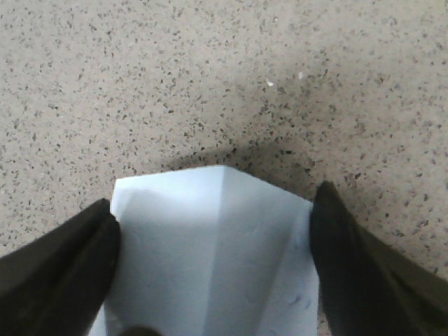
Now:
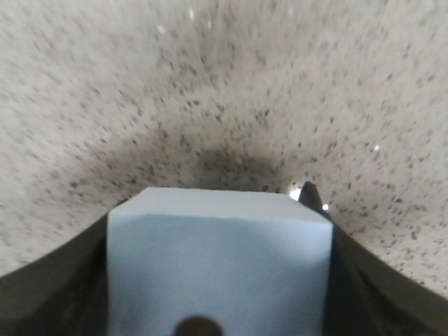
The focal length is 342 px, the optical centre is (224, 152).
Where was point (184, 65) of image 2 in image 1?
[284, 116]
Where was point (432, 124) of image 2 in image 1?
out of view
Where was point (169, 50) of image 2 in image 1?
[272, 101]
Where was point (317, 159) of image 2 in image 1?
[403, 234]
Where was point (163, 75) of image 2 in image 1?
[262, 122]
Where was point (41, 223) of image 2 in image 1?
hidden
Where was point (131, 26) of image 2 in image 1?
[243, 74]
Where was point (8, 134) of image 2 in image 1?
[117, 148]
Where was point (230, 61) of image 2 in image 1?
[329, 120]
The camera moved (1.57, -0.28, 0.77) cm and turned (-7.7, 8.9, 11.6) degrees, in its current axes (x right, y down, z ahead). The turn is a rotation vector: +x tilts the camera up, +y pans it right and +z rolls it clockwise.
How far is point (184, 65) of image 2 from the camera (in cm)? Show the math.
Match in image 1: (284, 116)
Lens distortion: small
With the camera's turn undone = (284, 116) rotated by (7.7, -8.9, -11.6) degrees = (218, 63)
Disparity in x = 218 - 184 = 34 px
Pixels from centre = 218 - 224 = -6 px
Depth = (focal length * move right - pixels from centre * move ahead) / disparity = (342 * 1.57 - (-6) * 0.77) / 34 = (536.94 - (-4.62)) / 34 = 541.56 / 34 = 15.9 cm
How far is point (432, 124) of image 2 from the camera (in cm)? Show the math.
Match in image 1: out of view, so can't triangulate
Depth by eye: about 16.2 cm
